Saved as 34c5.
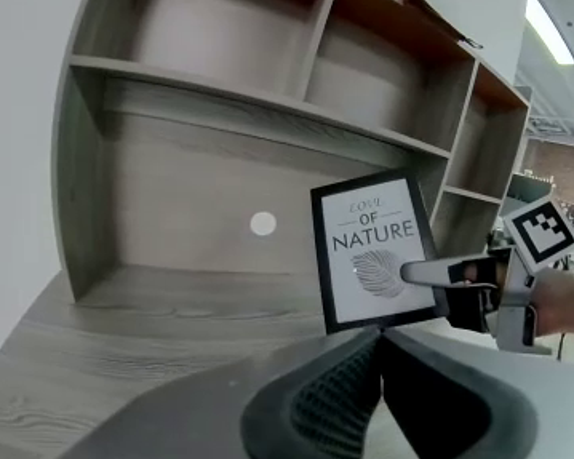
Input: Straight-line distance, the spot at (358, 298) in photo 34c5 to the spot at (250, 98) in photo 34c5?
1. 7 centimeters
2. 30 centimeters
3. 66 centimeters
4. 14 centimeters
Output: 2
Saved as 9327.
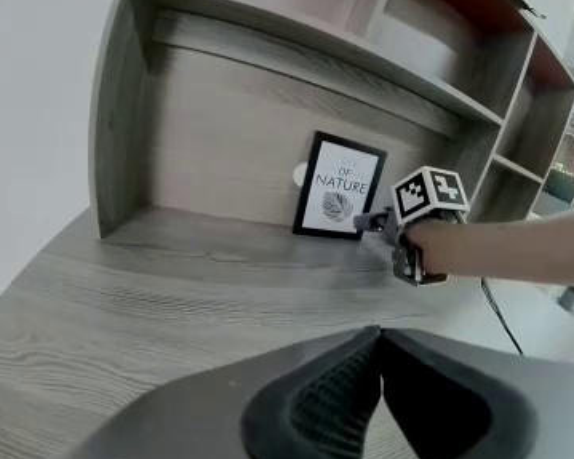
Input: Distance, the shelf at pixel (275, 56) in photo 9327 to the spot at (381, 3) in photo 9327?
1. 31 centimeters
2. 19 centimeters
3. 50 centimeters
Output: 2
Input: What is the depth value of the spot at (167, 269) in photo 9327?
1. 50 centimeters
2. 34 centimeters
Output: 2
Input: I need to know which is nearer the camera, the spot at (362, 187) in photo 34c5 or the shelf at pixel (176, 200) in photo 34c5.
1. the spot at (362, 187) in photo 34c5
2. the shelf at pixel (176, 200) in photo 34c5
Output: 1
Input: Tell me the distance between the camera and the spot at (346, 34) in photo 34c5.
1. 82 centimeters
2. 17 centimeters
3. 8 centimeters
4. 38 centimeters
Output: 4
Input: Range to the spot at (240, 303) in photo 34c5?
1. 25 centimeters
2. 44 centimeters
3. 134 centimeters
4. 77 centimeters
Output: 2
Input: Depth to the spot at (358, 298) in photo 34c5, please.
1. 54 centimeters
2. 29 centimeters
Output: 2
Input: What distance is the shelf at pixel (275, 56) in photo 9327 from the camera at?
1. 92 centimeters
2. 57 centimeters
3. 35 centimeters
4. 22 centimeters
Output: 3
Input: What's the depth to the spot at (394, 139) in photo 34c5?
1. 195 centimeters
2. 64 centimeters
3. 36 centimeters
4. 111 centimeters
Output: 3
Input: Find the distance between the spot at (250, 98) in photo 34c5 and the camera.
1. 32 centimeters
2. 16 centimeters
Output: 1
